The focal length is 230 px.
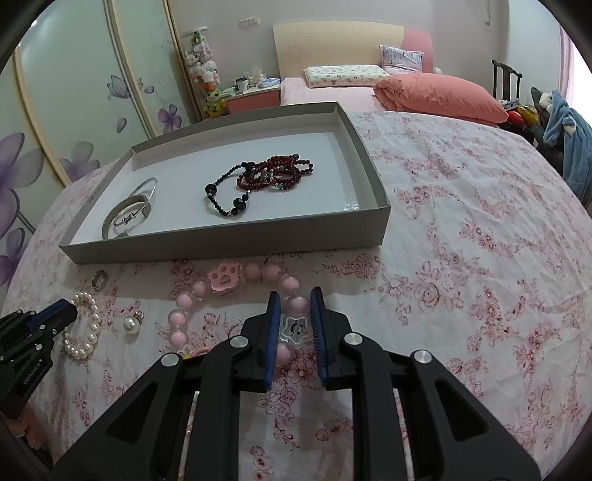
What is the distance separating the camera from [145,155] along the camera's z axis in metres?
0.29

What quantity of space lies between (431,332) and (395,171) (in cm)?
15.1

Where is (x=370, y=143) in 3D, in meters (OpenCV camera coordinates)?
(0.087, -0.113, 0.239)

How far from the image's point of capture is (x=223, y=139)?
0.28 m

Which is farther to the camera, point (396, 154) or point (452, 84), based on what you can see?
point (452, 84)

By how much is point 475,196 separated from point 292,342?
0.21 m

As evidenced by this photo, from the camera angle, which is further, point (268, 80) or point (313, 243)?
point (268, 80)

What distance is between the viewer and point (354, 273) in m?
0.14

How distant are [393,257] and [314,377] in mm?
89

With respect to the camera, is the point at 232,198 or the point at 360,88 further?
the point at 360,88

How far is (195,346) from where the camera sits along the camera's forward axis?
11.7 cm

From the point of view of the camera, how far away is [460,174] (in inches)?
7.40

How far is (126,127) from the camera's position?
1.00 metres

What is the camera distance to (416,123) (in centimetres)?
27.4

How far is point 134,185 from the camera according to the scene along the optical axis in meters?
0.26

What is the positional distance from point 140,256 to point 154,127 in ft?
5.33

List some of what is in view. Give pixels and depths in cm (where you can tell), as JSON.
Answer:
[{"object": "pink bead bracelet", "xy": [199, 288]}, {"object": "tray", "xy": [229, 244], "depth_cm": 14.1}]

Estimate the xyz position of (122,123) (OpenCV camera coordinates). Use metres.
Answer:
(-1.058, -0.713, 0.948)
